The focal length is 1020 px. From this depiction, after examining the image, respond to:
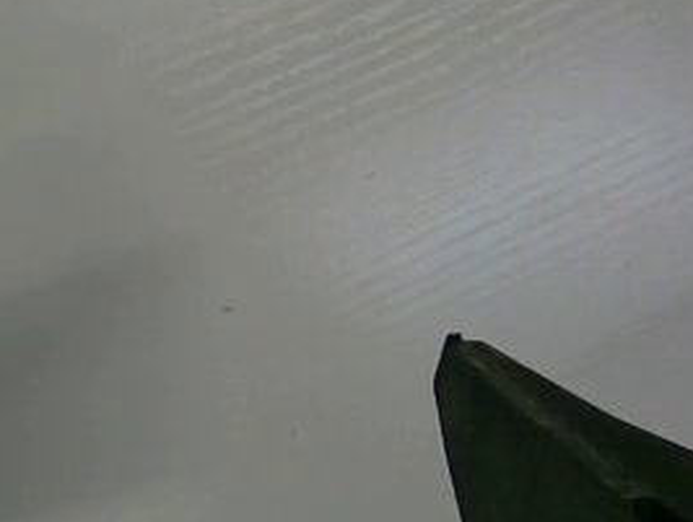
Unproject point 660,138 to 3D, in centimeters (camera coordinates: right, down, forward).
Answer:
(7.9, -3.1, 27.3)

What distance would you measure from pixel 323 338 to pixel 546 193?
67 mm

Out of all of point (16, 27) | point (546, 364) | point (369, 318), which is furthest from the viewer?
point (546, 364)

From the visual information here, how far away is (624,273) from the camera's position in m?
0.28

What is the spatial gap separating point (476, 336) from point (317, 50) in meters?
0.09

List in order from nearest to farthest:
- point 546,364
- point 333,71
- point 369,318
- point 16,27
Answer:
point 16,27 → point 333,71 → point 369,318 → point 546,364

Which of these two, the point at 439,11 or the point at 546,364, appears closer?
the point at 439,11

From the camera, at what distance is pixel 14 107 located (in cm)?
21.4

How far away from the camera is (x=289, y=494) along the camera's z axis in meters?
0.27

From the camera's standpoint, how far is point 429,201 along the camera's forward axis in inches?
10.04

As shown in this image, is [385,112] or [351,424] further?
[351,424]

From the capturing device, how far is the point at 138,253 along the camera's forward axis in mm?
233

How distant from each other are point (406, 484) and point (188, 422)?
6.4 cm

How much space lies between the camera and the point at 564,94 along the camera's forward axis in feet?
0.85

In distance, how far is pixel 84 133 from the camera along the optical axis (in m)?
0.22

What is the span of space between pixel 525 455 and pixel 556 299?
16.6 cm

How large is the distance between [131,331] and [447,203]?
0.275ft

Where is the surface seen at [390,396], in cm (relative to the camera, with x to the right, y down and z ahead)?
(1.1, 3.5, 26.8)

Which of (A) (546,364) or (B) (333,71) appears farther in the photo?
(A) (546,364)

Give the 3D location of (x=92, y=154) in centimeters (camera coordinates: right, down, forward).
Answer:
(-5.7, -2.4, 22.3)

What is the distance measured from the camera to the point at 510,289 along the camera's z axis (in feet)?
0.89

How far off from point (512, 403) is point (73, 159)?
0.14m

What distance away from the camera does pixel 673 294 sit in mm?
289
